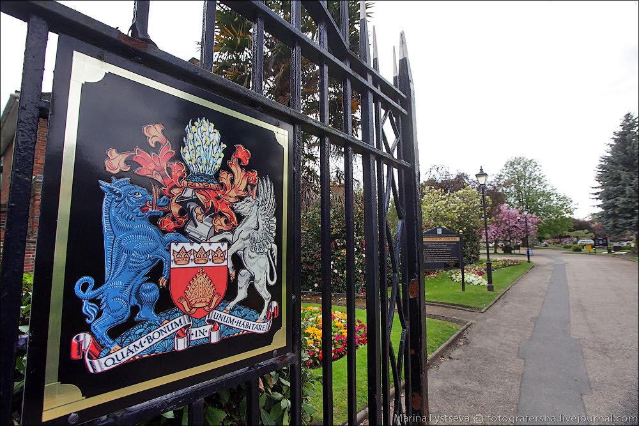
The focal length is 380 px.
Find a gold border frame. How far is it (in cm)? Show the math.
Location: (70, 393)
Opposite edges: (106, 400), (149, 78)
Size in pixels = √((149 - 106)² + (400 - 78)²) = 325 px
Real size ≈ 62.7 cm
Distance from the camera = focal length · real size / size in pixels = 380 · 62.7 / 325 = 73.3 cm
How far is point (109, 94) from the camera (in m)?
0.784
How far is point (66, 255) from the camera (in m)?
0.718
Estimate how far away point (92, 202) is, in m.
0.758
